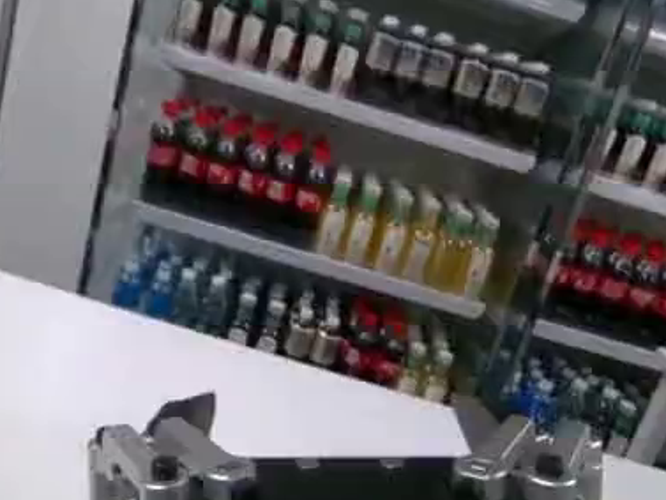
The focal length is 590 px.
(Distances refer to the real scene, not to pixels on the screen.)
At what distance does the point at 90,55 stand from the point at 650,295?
1812mm

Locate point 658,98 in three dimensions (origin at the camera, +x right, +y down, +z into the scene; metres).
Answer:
(0.859, -0.402, 1.589)

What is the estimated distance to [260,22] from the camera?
4.365ft

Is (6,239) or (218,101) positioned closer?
(218,101)

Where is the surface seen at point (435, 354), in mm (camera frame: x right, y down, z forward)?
(257, 264, 1486)

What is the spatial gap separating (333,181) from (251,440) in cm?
98.3

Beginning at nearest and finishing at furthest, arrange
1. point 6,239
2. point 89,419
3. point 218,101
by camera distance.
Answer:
point 89,419 < point 218,101 < point 6,239

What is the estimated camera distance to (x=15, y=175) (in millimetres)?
1990

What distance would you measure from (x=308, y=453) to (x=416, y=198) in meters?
1.045

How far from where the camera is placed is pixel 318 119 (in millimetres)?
1596

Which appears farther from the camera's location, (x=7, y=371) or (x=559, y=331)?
(x=559, y=331)

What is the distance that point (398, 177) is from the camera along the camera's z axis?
1648mm

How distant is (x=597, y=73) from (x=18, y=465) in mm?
1238

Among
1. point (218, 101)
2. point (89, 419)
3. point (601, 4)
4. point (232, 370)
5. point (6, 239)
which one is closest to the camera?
point (89, 419)

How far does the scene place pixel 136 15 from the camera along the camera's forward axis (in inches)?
46.85

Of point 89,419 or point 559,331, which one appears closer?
point 89,419

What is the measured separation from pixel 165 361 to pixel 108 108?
1.633m

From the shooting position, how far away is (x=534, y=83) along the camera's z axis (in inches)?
54.43

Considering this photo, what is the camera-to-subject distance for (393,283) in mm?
1384

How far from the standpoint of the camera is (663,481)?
2.114 feet

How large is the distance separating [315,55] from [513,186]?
57.8cm

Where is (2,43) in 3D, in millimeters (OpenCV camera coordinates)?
(-1090, -682, 1873)

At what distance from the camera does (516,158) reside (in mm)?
1375
